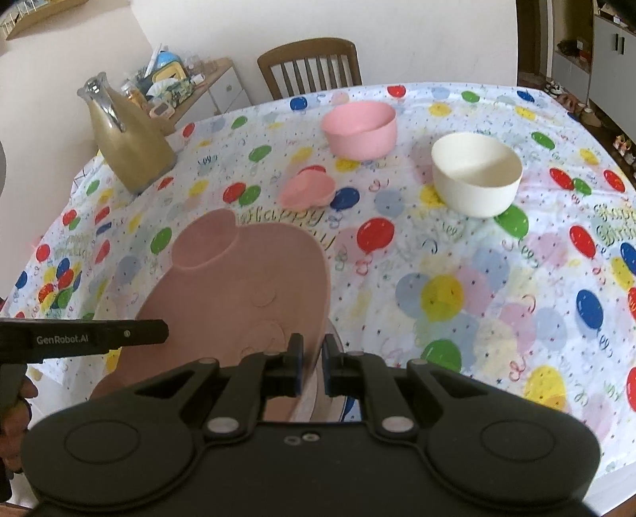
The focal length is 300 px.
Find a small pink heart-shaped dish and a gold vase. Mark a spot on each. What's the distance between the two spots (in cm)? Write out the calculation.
Small pink heart-shaped dish: at (306, 191), depth ≈ 37.6 cm
Gold vase: at (127, 137), depth ≈ 46.6 cm
Gap in the image plane ≈ 39.9 cm
Depth gap = 46.6 − 37.6 = 9.0 cm
Total distance = √(gap in the image plane² + depth gap²) = √(39.9² + 9.0²) = 40.9 cm
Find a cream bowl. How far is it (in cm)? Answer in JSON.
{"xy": [475, 172], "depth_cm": 32.9}
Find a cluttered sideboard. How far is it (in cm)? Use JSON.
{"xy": [186, 87], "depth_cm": 84.2}
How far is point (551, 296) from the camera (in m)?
0.226
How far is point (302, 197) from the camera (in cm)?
37.2
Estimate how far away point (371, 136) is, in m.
0.362
